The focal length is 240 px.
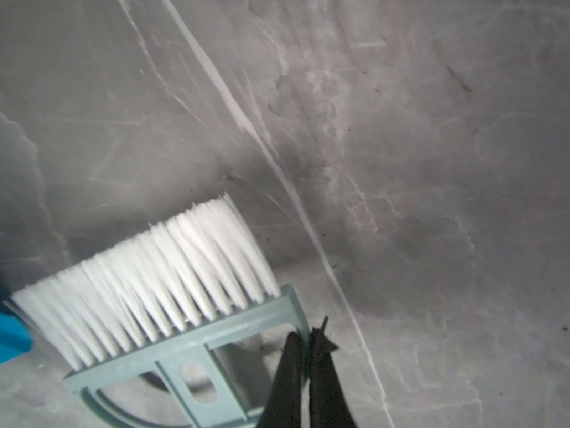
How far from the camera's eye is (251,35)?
0.107 metres

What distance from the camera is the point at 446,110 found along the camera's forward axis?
10.6cm

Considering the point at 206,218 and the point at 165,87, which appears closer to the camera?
the point at 206,218

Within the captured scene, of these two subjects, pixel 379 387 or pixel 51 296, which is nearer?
pixel 51 296

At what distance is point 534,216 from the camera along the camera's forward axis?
10.9cm

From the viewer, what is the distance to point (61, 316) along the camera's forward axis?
0.098 meters

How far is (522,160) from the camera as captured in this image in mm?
106

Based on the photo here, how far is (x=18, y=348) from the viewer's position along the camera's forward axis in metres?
0.129

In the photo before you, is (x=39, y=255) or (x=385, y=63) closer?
(x=385, y=63)

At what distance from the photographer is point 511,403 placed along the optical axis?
4.75 inches

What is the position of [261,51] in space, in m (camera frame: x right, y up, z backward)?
(-0.010, 0.069, -0.108)

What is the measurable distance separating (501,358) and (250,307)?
0.134 m

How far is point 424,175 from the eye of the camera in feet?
0.360

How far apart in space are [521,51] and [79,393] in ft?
0.787

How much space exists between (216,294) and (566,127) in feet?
0.559

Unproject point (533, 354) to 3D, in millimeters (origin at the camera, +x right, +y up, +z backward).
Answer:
(128, -68, -117)
